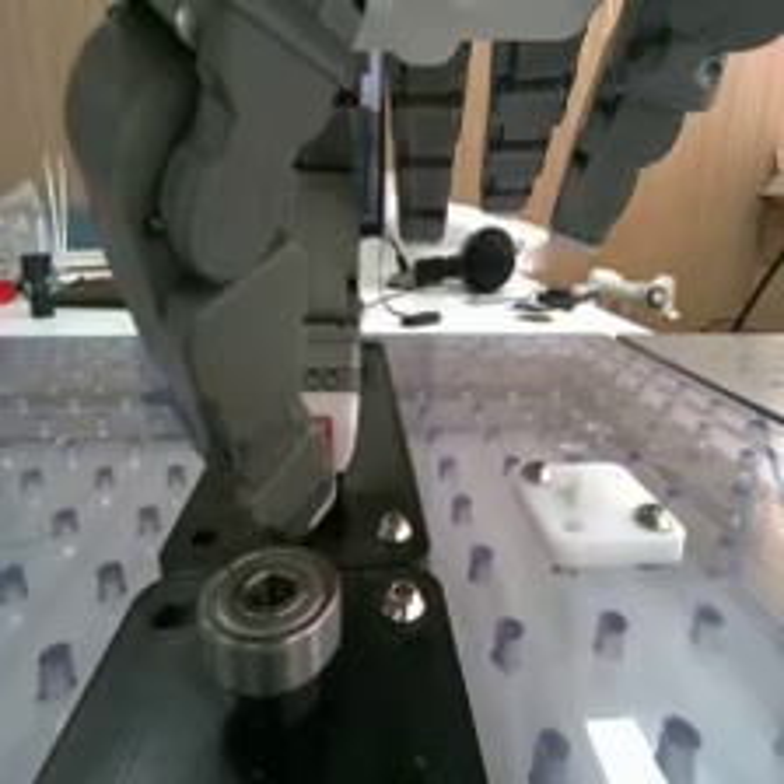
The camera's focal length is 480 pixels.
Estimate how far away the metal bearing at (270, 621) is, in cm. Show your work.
Real span ≈ 2.3 cm
Edge pixels: (201, 621), (341, 621)
Span in the image = 341 - 201 = 140 px
Distance from the camera = focal length × real span / span in the image = 480 × 2.3 / 140 = 7.9 cm
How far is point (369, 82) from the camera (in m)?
0.924
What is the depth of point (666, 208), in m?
2.641
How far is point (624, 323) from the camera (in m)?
0.750
